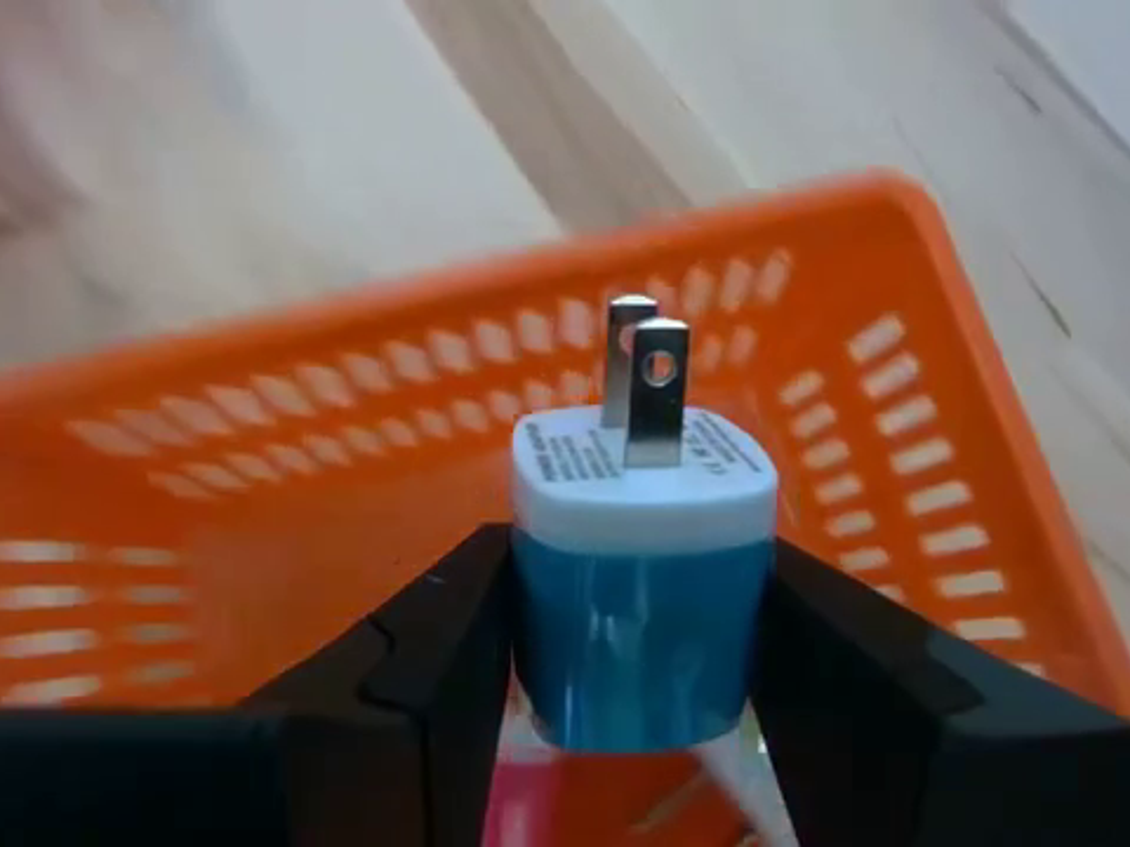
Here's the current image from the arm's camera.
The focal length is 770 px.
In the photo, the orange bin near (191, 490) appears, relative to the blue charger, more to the left.
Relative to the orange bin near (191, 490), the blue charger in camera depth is closer.
